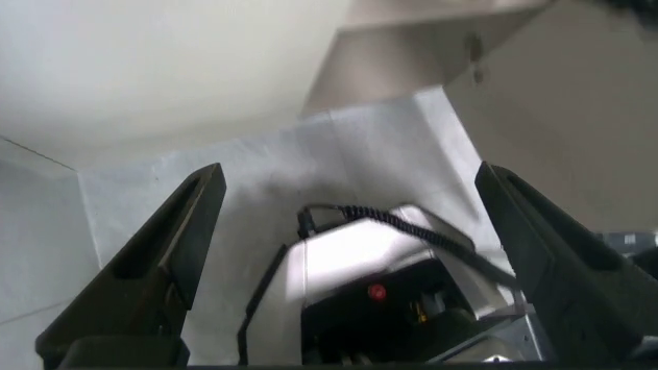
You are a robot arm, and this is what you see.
Checking: how far is point <28, 109> from my camera right now? Report lengths in mm. Roughly is fine. Tell me briefly.
Answer:
Estimated at 317 mm.
Checking: how far is point <201, 84> from my camera right now? Report lengths in mm. Roughly is fine. Tell me briefly.
Answer:
Estimated at 380 mm.
Checking: how far is point <295, 191> from my camera right now? Report lengths in mm. Roughly is fine. Tell me briefly.
Answer:
Estimated at 773 mm.
